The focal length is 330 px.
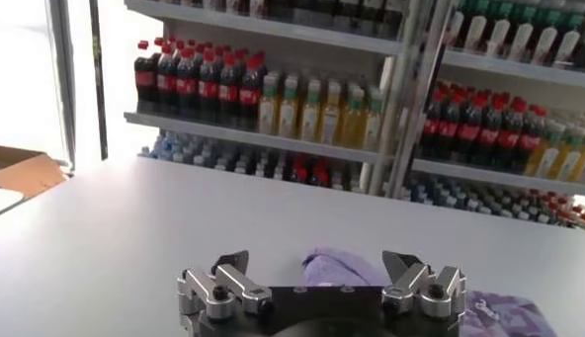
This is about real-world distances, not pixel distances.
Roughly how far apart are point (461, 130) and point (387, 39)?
1.331 ft

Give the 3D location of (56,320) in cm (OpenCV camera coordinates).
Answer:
(-20.1, 13.0, 27.6)

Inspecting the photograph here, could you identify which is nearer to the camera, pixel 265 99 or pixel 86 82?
pixel 265 99

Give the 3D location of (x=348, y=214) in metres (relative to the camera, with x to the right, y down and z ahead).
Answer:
(0.093, 0.078, 0.539)

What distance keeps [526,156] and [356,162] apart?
617mm

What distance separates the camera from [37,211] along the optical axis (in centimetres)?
40.9

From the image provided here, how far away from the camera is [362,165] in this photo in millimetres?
1395

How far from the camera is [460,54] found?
101.2cm

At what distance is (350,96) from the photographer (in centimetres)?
111.3

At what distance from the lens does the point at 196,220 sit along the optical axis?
1.483 feet

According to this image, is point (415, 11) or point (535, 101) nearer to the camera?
point (415, 11)

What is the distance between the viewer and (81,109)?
1.860 metres

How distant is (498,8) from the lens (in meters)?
1.020

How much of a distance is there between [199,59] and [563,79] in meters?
1.197

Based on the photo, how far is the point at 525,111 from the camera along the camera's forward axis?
1089mm

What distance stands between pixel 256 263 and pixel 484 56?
3.335 feet

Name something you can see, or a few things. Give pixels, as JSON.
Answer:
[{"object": "shirt", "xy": [346, 268]}]
